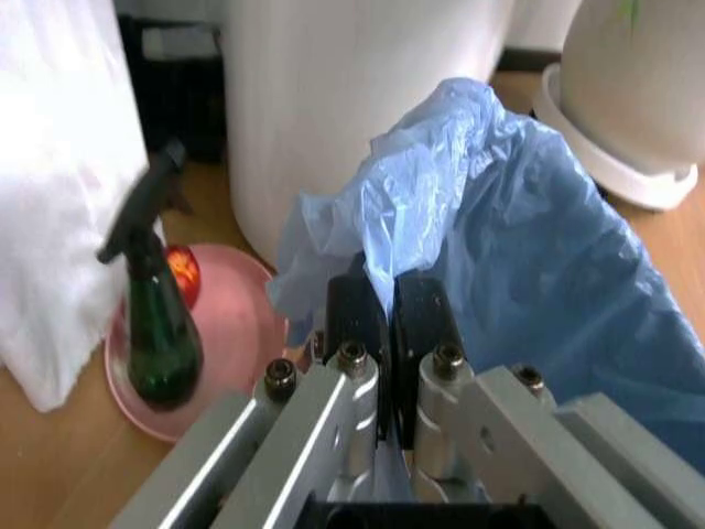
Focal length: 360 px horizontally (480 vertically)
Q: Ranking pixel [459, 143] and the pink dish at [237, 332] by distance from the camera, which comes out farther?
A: The pink dish at [237, 332].
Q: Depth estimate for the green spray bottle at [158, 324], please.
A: 34.4 cm.
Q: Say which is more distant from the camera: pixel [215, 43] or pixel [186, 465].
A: Pixel [215, 43].
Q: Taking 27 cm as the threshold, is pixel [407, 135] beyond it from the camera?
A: No.
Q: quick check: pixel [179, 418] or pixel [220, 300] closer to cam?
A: Pixel [179, 418].
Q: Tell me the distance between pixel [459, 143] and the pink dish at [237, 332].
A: 39.1 cm.
